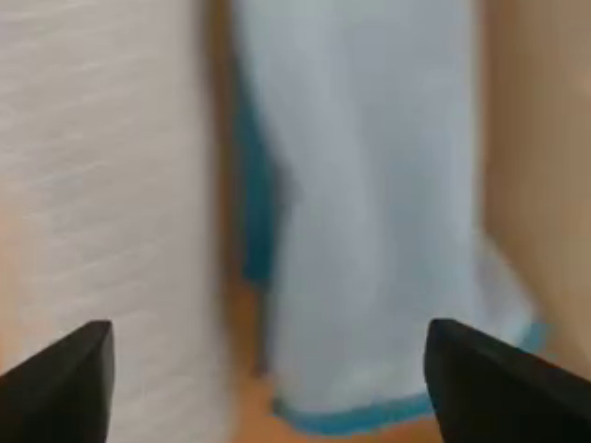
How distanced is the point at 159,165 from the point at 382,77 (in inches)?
2.17

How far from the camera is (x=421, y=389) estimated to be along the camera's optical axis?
0.474ft

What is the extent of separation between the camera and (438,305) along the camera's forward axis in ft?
0.473

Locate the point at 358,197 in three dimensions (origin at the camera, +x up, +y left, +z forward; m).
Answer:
(0.005, -0.013, 0.139)

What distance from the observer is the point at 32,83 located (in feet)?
0.407

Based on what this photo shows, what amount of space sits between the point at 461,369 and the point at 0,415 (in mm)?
65

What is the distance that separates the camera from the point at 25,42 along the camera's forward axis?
0.405 ft

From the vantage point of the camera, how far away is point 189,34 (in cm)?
15.1

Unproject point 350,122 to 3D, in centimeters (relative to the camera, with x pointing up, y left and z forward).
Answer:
(2.2, -1.2, 14.2)

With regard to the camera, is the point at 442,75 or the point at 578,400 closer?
the point at 578,400

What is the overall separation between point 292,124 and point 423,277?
0.046 m

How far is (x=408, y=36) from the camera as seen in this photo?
14.6 centimetres

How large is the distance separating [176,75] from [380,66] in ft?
0.158

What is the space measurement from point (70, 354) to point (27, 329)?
4.9cm

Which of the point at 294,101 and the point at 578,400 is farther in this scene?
the point at 294,101

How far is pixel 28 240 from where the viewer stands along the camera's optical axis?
0.410ft

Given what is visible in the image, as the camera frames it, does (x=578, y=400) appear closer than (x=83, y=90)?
Yes

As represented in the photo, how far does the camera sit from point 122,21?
13.6 cm

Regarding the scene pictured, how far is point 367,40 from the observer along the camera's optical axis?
14.4 centimetres

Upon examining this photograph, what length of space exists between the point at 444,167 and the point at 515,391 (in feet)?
0.244

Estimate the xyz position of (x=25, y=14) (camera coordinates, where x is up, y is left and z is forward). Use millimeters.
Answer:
(44, 57, 123)
